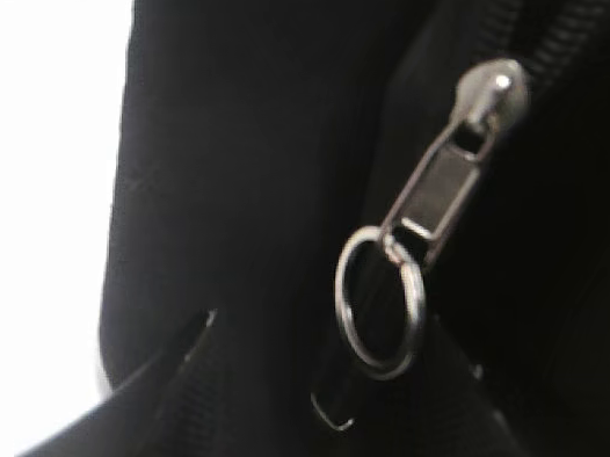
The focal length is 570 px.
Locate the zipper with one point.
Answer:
(450,169)

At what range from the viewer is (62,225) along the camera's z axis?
0.756 feet

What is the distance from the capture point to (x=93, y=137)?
27.1cm

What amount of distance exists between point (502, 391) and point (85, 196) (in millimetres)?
203

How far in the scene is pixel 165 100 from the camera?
0.404 feet

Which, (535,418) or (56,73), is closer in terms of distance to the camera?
(535,418)

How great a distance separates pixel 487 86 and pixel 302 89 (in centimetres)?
4.1

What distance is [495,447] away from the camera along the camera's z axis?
0.248ft

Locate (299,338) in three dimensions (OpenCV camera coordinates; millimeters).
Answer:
(-1, 23, 119)

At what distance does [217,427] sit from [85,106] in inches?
8.72

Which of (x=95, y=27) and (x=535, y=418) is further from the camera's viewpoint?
(x=95, y=27)

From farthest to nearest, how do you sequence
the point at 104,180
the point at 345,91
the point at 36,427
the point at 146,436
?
the point at 104,180 → the point at 36,427 → the point at 345,91 → the point at 146,436

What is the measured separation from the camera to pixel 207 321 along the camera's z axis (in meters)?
0.11

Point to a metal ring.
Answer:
(380,303)

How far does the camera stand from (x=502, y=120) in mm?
75

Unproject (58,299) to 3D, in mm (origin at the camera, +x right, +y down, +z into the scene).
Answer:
(-88, 25, 207)

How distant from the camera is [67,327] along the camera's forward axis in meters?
0.20

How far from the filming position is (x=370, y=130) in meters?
0.10

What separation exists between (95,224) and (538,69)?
7.83 inches
